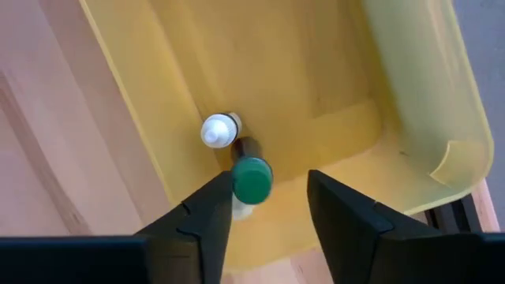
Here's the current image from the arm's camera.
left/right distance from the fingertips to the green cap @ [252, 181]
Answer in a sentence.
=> It comes to 1.0 cm left.
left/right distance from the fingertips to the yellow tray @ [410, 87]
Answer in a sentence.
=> It comes to 7.1 cm right.
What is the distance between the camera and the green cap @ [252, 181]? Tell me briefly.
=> Maybe 10.7 cm.
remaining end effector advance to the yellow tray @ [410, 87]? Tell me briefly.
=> Close to 3.5 cm.
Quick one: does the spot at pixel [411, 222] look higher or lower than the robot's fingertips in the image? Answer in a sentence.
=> In the image, the spot at pixel [411, 222] appears lower than the robot's fingertips.
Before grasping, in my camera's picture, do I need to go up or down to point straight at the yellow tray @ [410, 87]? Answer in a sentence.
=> Go up.
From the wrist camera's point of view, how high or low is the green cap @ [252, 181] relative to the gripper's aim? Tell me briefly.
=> Should be 0.3 cm up.
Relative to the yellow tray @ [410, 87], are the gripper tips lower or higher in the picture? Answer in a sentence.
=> The gripper tips are lower in the picture.
